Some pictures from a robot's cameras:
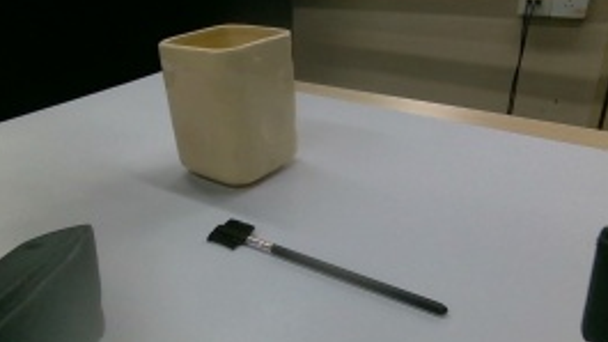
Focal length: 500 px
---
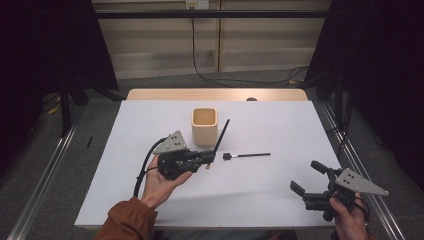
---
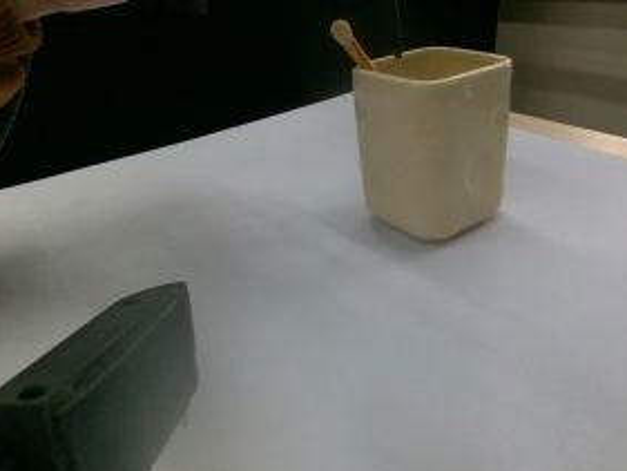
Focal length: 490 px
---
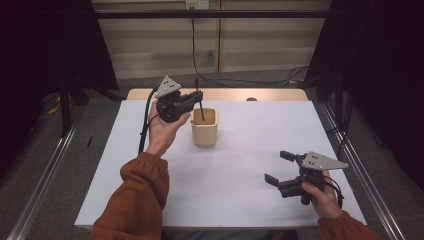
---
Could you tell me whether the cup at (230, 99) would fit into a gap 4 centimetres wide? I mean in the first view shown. No.
